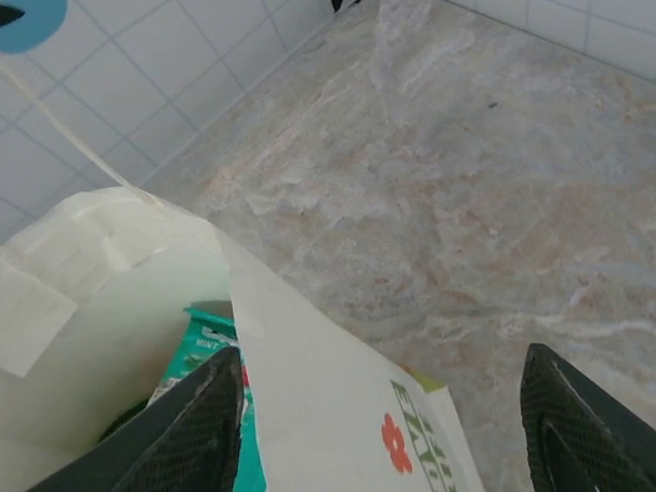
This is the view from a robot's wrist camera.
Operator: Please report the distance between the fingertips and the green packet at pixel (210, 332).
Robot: 0.206 m away.
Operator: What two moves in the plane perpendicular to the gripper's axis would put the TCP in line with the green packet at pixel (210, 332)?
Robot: Move the gripper 0.094 m to the left and 0.117 m down.
